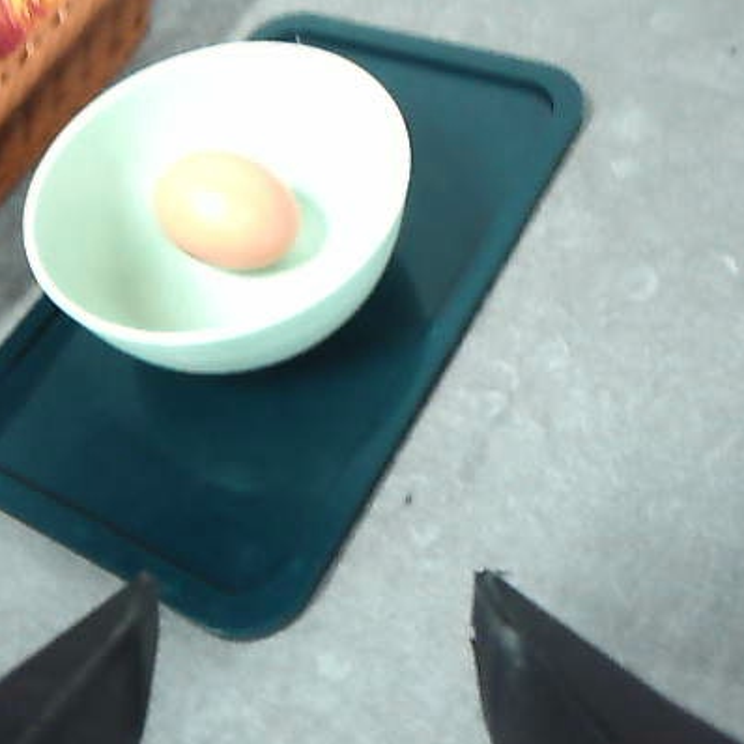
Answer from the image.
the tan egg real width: 5.6 cm
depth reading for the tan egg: 30.4 cm
